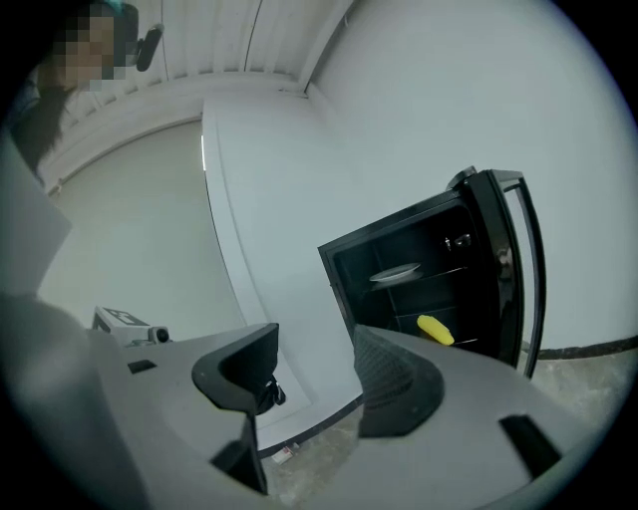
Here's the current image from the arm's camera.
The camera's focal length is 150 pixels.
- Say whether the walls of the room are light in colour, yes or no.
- Yes, the walls are light in colour.
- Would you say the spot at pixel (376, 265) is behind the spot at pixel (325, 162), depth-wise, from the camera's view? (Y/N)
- N
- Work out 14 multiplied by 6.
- It is 84.
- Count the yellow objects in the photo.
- There is one yellow object.
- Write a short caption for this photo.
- A gripper reaches toward an open black cabinet in a white-walled room.
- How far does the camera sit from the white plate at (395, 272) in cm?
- 46.9 cm
